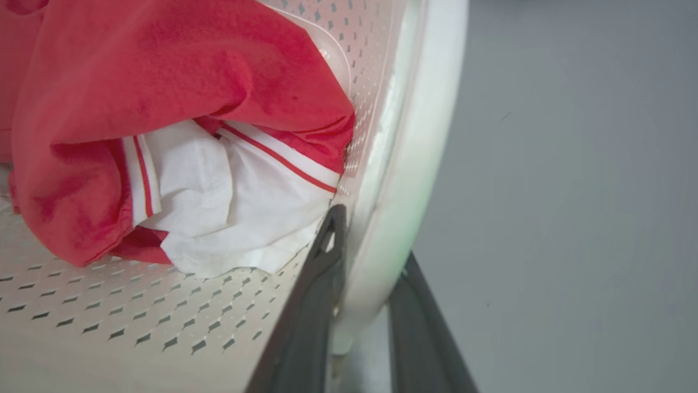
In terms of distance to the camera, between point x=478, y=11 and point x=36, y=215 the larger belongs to point x=478, y=11.
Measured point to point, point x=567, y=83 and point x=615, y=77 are 86 mm apart.
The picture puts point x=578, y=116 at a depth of 447 mm.
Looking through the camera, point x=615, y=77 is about 452 mm away.
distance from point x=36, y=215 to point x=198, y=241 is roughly 84 mm
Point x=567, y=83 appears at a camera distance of 450 mm.
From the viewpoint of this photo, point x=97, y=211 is 169 mm away.
